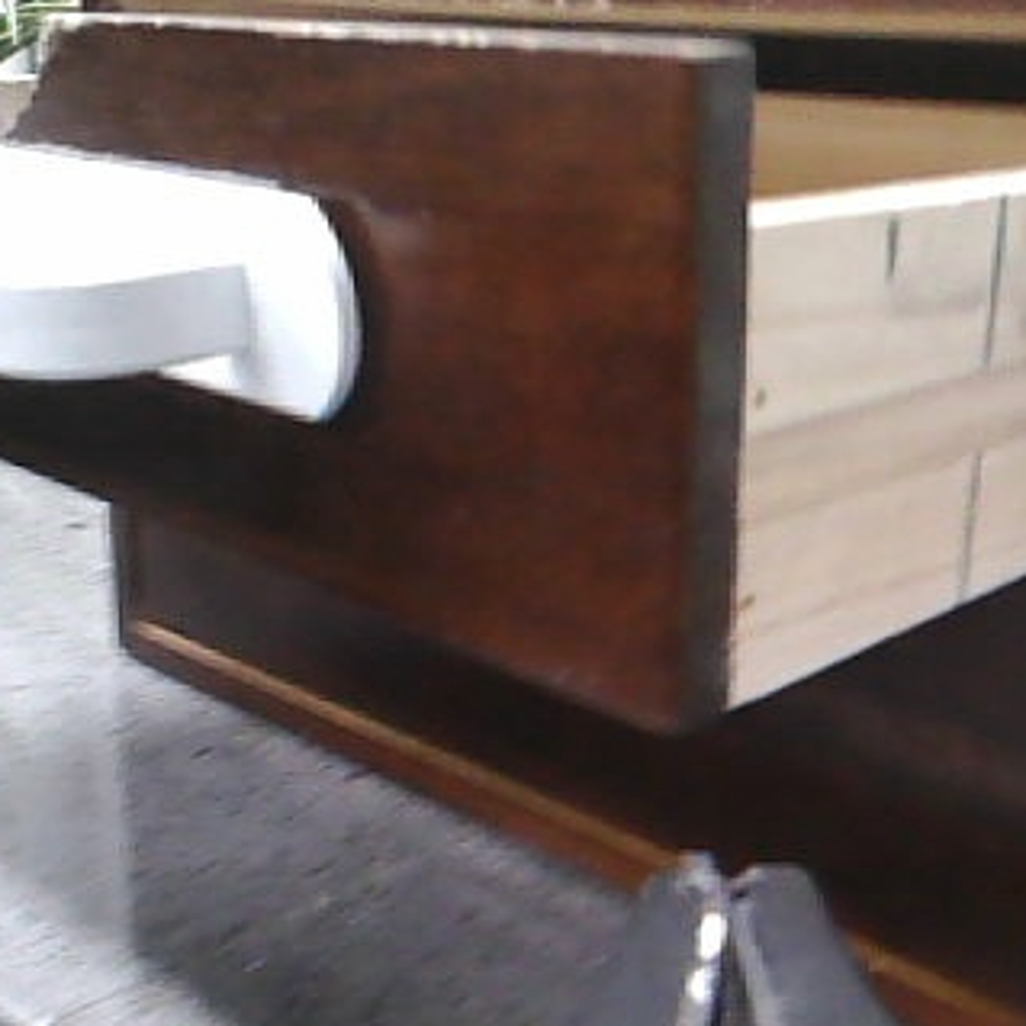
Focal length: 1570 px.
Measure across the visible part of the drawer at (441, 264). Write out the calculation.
Actual size ≈ 7.9 cm
Edge pixels: (379, 610), (485, 28)
Apparent size = √((485 − 379)² + (610 − 28)²) = 592 px
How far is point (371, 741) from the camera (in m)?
0.425
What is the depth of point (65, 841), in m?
0.391
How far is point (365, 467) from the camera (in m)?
0.215
